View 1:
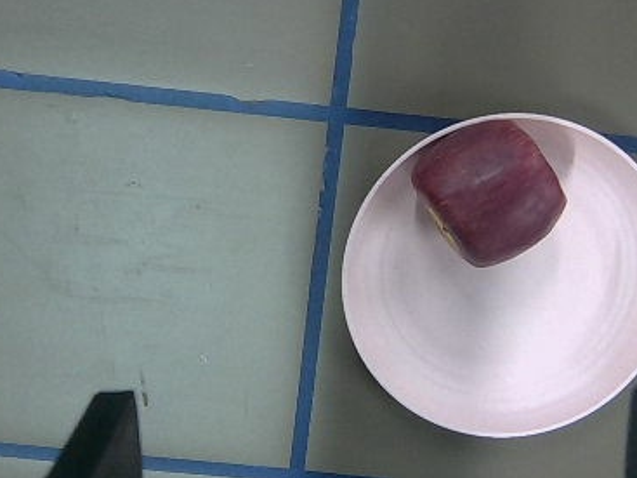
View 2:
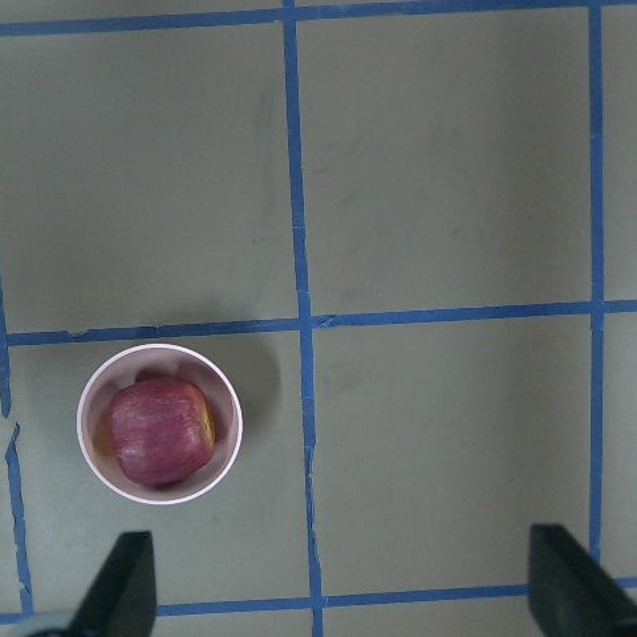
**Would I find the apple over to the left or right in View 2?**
left

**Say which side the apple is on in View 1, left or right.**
right

